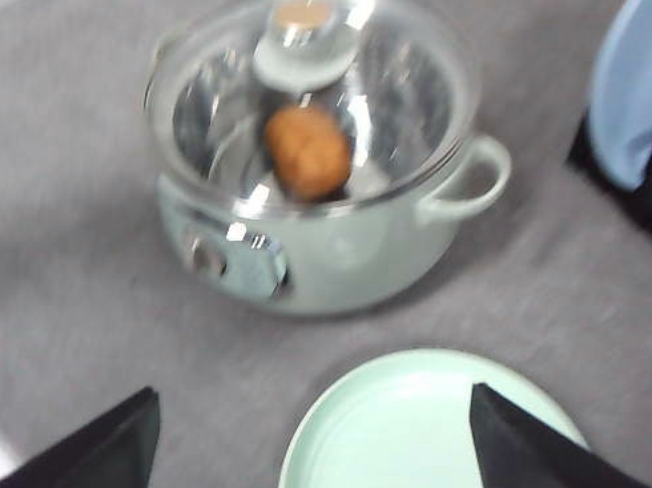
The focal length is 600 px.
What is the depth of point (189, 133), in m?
0.479
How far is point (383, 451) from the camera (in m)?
0.409
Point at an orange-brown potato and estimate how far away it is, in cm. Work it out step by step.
Pixel: (308, 144)
Edge pixels: (274, 161), (347, 140)
Span in the image = sqrt((347 - 274)**2 + (161 - 140)**2) = 76 px
Physical span ~ 6.0 cm
Depth = focal length * physical span / span in the image = 600 * 6.0 / 76 = 47.4 cm
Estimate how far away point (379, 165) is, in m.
0.533
